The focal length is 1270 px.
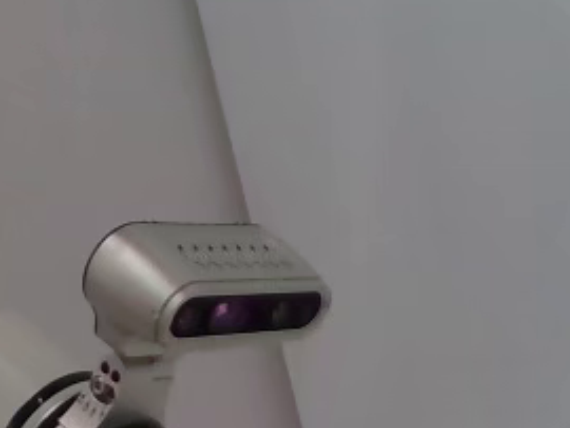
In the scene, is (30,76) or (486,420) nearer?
(486,420)

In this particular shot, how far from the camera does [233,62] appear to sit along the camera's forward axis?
1025 mm

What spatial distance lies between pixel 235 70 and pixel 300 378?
256mm

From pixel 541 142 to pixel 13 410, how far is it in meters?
0.357

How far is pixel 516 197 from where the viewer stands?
0.776 meters

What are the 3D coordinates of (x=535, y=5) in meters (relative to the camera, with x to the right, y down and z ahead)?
(0.137, -0.114, 0.729)

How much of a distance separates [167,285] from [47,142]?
1.625ft

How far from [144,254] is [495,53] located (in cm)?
31.8

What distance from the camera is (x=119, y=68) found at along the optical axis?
1020 millimetres

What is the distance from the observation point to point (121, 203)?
101.6cm

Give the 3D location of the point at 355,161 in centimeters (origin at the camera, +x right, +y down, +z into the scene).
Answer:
(5.0, -3.7, 91.3)

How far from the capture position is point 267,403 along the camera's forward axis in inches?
42.41

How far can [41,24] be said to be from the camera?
987 mm

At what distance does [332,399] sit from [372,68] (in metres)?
0.285

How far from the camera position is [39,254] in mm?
975

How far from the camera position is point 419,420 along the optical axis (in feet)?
3.015

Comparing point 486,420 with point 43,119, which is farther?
point 43,119

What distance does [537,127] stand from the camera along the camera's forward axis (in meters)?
0.748

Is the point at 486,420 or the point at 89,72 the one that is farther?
the point at 89,72

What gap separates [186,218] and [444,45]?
12.55 inches

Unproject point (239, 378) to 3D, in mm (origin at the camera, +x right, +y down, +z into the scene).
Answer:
(-38, 138, 1064)
